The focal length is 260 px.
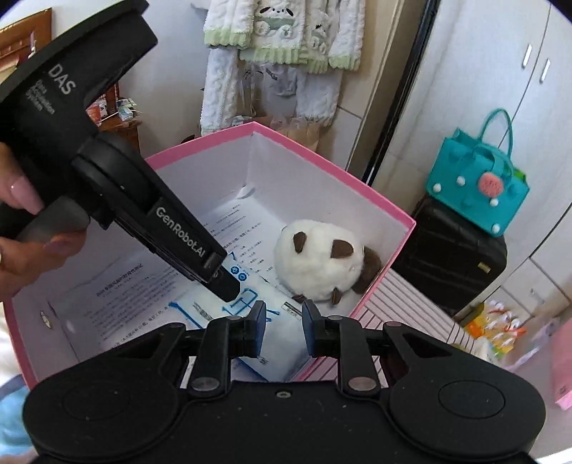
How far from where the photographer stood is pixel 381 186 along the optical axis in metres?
0.989

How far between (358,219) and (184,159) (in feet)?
0.577

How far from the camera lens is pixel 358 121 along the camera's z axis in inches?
39.77

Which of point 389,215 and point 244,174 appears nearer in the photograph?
point 389,215

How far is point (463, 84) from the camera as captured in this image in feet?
1.882

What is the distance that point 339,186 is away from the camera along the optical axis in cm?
24.6

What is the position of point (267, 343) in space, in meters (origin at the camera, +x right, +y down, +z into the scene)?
(-0.013, 0.081, 0.218)

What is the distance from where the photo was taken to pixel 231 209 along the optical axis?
32.8cm

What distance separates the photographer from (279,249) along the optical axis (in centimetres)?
24.3

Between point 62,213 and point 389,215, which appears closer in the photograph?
point 62,213

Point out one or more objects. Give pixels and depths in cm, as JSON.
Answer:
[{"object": "box", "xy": [322, 164], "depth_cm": 24.7}, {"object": "teal felt handbag", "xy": [479, 189], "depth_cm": 58.1}, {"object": "black suitcase", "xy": [454, 264], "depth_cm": 70.3}]

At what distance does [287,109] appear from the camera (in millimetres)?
1205

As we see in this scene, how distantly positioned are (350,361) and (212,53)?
865 mm

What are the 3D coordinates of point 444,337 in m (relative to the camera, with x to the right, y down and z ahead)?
(0.193, 0.106, 0.264)

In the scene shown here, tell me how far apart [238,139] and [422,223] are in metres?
0.650

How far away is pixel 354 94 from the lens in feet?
3.107

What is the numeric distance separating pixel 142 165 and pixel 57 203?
56 mm

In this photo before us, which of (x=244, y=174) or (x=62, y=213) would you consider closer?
(x=62, y=213)
